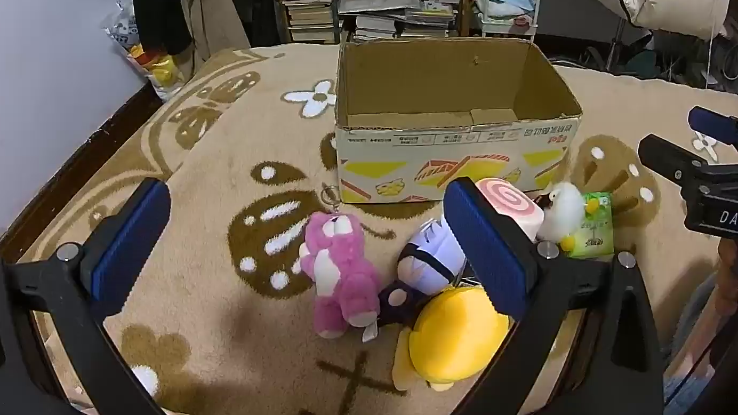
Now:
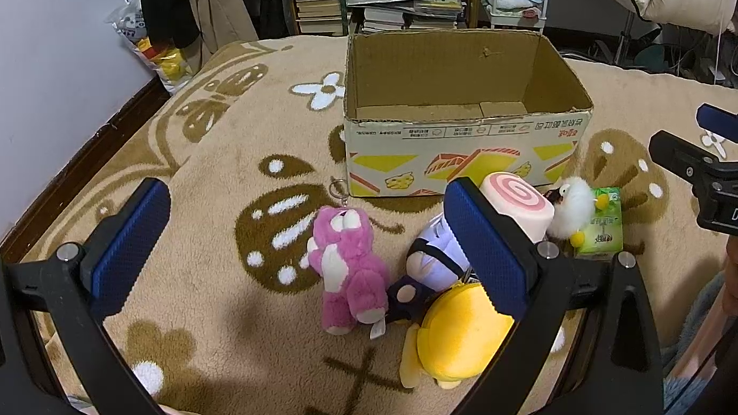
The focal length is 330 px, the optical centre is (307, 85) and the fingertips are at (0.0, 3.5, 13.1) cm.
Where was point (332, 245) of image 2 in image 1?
[324, 250]
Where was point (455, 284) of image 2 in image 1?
[446, 288]
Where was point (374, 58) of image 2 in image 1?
[364, 66]
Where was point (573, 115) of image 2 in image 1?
[562, 121]
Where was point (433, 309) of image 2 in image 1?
[425, 313]
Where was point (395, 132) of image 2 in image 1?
[386, 139]
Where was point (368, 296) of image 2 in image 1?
[360, 300]
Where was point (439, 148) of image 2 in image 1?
[429, 154]
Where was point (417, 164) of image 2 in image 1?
[407, 171]
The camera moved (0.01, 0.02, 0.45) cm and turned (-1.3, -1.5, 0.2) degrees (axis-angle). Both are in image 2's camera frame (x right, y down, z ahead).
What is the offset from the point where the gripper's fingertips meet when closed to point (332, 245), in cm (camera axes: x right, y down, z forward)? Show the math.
In image 1: (324, 250)
Lens distortion: too large to triangulate
Depth by eye ~ 24.2 cm
Right of the camera ~ 2.0 cm
Down from the camera ~ 12.8 cm
Offset = (right, down, depth) - fingertips = (2.0, 12.8, 24.2) - (0.0, 3.5, 13.1) = (2.0, 9.3, 11.1) cm
Would closing now pinch that exact spot? no
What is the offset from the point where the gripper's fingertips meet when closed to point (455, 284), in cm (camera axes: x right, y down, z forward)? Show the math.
In image 1: (446, 288)
Lens distortion: too large to triangulate
Depth by eye ~ 19.4 cm
Right of the camera ~ 11.0 cm
Down from the camera ~ 14.8 cm
Offset = (right, down, depth) - fingertips = (11.0, 14.8, 19.4) - (0.0, 3.5, 13.1) = (11.0, 11.3, 6.3) cm
Would closing now pinch that exact spot? no
